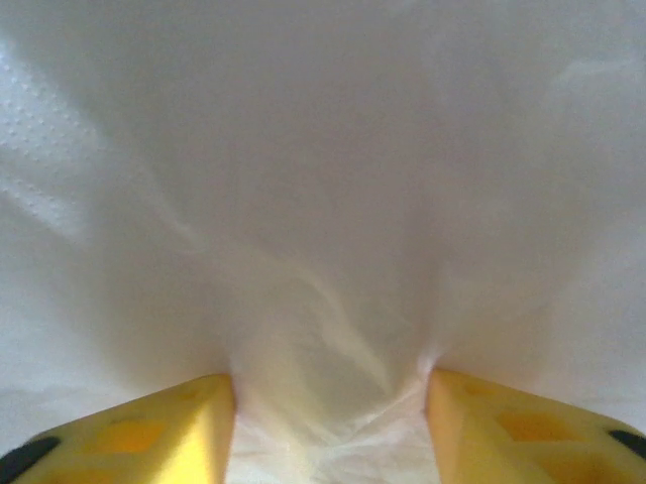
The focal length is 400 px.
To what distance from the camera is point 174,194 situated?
7.4 cm

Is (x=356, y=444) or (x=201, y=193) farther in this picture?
(x=356, y=444)

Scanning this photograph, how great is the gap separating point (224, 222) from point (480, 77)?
0.052 meters

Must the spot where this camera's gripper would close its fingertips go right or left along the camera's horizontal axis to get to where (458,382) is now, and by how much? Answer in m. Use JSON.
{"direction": "right", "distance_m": 0.027}

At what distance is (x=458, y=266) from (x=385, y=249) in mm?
16

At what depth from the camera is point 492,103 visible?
6.7 cm

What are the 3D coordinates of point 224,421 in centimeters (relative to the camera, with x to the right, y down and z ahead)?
(-2.2, 3.9, 8.5)

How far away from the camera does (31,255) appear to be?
7.6 centimetres

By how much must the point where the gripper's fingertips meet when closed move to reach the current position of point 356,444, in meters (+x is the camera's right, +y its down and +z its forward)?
(0.006, 0.015, 0.004)

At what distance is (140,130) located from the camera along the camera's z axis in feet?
0.229

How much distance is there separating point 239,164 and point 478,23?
0.046 metres

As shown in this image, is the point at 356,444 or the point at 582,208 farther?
the point at 356,444

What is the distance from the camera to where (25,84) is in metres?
0.064

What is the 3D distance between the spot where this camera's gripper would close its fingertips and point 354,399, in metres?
0.007

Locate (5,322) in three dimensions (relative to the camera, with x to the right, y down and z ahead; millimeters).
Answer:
(-65, 16, 79)

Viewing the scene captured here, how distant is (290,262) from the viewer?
0.256ft

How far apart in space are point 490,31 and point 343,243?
0.142 ft

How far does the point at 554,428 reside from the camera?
68mm

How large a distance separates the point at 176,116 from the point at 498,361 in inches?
3.34

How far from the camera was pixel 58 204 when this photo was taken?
7.4 cm

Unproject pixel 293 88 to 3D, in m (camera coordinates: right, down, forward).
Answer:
(-0.006, -0.026, 0.066)

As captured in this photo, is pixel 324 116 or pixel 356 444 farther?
pixel 356 444

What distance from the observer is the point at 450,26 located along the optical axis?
62 millimetres
